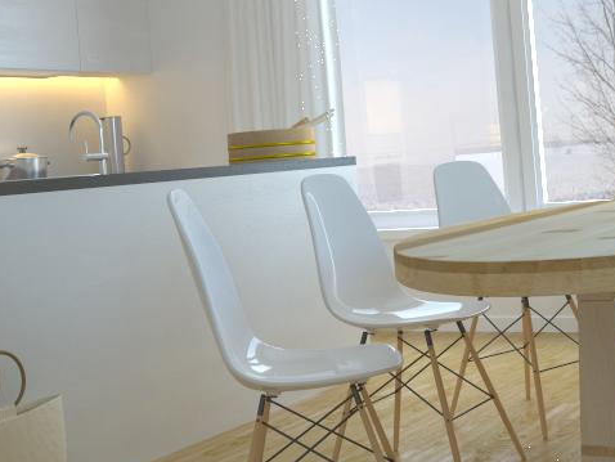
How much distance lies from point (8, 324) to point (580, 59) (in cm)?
330

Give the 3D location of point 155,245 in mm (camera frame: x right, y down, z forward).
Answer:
(-510, 44, 3896)

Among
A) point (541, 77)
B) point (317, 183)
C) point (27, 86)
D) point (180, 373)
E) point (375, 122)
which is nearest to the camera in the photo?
point (317, 183)

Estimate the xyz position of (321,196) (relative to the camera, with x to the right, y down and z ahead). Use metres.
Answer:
(0.04, -0.11, 3.47)

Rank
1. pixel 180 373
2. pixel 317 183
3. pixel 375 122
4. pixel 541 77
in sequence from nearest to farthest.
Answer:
1. pixel 317 183
2. pixel 180 373
3. pixel 541 77
4. pixel 375 122

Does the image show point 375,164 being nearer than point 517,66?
No

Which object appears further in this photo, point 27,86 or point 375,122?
point 27,86

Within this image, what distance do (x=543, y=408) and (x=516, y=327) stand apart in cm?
211

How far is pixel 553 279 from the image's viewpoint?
207cm

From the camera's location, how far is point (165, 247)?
12.9ft

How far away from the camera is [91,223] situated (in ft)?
12.0

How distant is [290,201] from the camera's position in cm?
458

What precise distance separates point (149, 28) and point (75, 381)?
3.74 meters

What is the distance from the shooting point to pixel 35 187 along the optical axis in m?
3.46

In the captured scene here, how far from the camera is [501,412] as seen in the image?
3.43m

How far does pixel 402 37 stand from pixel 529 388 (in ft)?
8.13

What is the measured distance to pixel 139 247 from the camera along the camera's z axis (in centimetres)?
383

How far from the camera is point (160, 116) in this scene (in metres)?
6.93

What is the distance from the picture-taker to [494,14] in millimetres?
5737

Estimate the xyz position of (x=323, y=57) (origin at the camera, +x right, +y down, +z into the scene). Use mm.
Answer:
(87, -946, 6161)

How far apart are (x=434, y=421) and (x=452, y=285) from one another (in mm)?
1926

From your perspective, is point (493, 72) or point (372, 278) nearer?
point (372, 278)

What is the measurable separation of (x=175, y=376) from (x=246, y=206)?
0.72 m
